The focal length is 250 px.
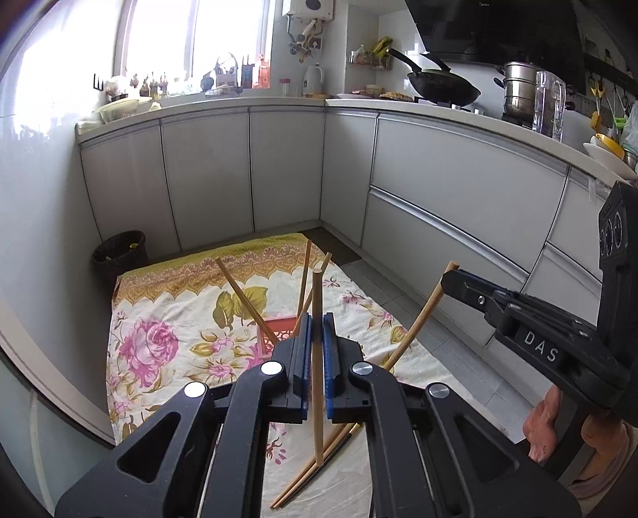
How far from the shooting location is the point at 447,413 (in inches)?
2.05

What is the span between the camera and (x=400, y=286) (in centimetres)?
107.5

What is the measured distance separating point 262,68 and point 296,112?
0.684 m

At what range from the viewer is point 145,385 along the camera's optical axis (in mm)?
324

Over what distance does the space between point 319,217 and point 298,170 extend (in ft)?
1.111

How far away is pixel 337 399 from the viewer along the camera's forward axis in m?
0.067

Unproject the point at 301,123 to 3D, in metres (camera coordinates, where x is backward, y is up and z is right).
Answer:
(-1.092, 0.687, -0.088)

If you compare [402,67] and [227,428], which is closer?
[227,428]

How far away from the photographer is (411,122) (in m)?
0.726

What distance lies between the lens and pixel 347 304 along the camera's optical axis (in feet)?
1.818

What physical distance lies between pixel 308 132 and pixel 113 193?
99.1 cm

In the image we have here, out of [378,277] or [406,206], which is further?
[378,277]

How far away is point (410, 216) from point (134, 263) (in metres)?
1.057

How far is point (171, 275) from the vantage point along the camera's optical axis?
1.882 ft

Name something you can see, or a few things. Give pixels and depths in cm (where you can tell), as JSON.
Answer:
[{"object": "dark waste bin", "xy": [120, 255]}, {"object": "pink perforated holder", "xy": [275, 330], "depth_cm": 39.0}, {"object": "light wooden chopstick", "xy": [316, 370]}, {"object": "floral cloth", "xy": [168, 314], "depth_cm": 47.2}, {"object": "grey cabinets", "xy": [207, 179], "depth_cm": 100.2}]

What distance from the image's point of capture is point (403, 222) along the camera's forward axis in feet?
2.999

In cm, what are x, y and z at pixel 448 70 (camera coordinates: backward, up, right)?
(-73.0, 84.7, 57.4)

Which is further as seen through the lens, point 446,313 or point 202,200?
point 202,200
